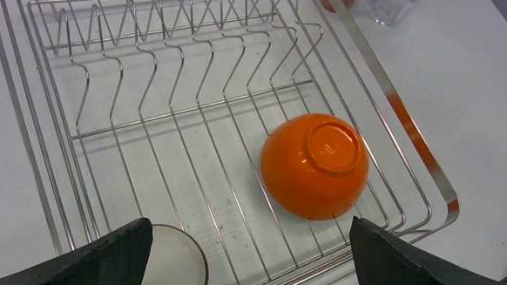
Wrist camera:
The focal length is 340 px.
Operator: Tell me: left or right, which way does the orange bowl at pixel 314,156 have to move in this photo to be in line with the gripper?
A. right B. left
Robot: B
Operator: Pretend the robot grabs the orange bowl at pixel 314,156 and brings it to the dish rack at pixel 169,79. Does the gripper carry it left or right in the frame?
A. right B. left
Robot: B
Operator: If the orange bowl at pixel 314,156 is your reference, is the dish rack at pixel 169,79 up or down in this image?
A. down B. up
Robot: B
